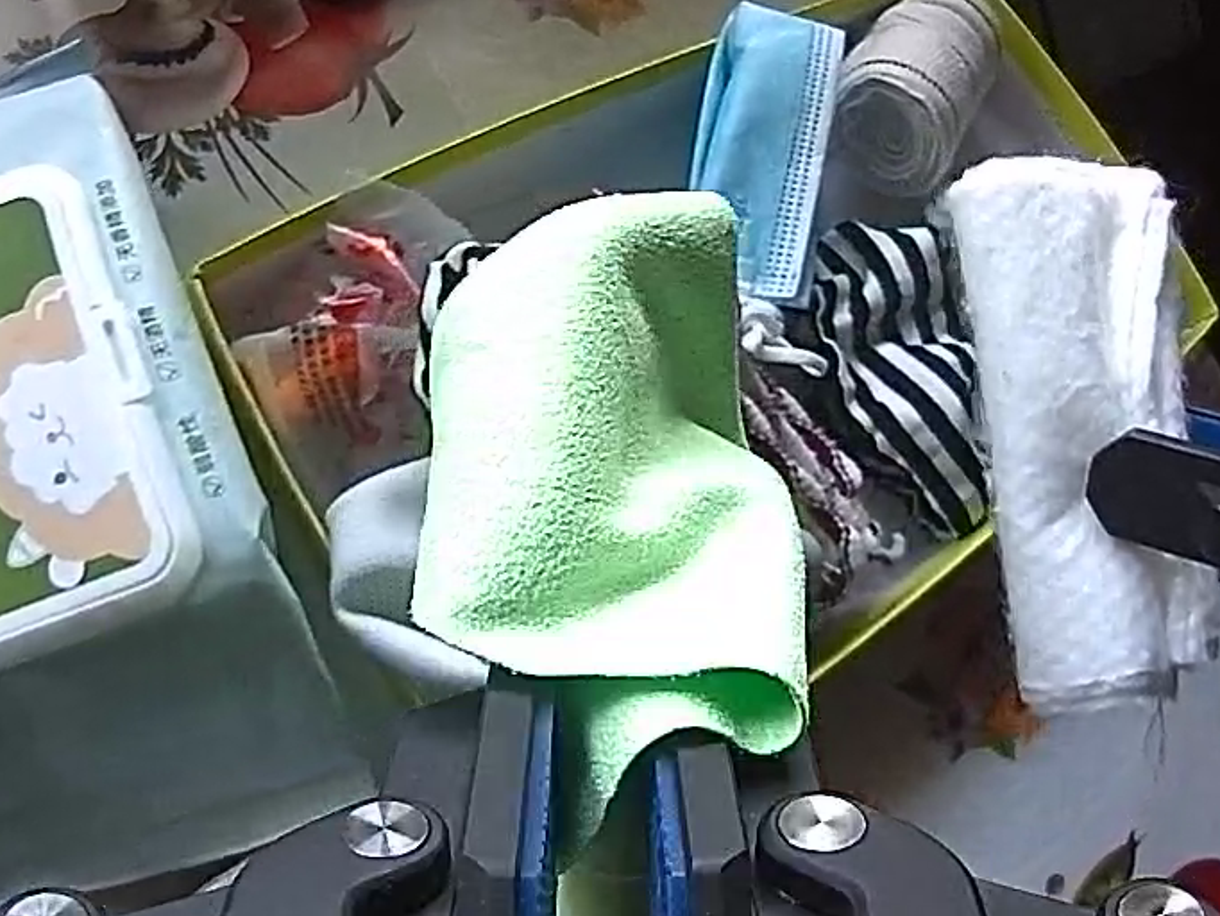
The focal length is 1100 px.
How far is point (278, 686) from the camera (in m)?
0.20
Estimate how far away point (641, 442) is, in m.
0.12
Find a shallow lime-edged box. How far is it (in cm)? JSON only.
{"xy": [607, 135], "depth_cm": 29.2}
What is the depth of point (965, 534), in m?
0.28
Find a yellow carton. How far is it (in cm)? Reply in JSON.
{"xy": [1054, 95], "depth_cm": 35.2}
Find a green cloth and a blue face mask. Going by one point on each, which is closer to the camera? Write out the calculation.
Green cloth: pixel (607, 539), depth ≈ 10.5 cm
Blue face mask: pixel (775, 70), depth ≈ 28.6 cm
Comparison: 10.5 < 28.6
Closer to the camera: green cloth
